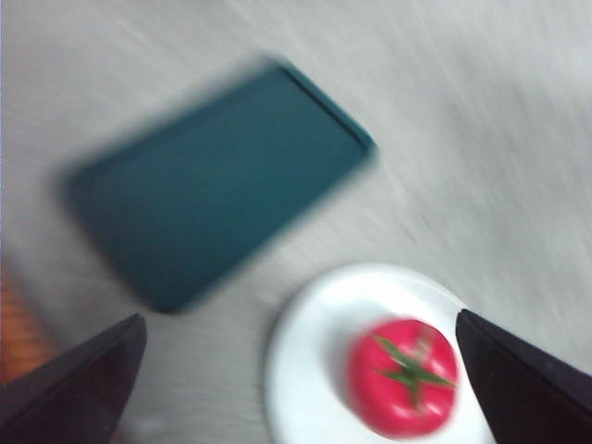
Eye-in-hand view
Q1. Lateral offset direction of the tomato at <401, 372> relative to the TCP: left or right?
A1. right

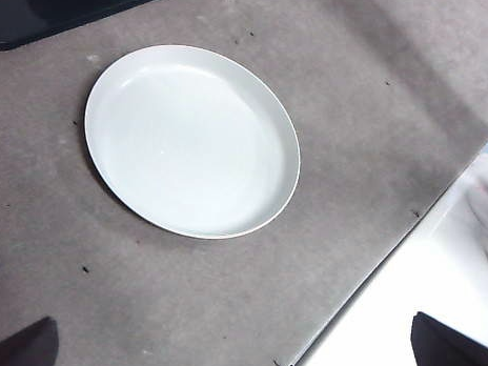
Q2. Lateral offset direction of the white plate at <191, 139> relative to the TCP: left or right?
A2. left

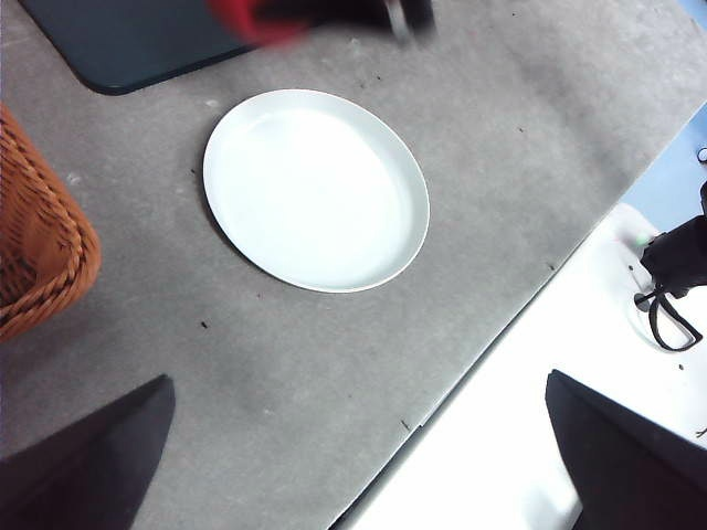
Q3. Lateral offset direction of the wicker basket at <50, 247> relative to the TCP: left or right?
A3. left

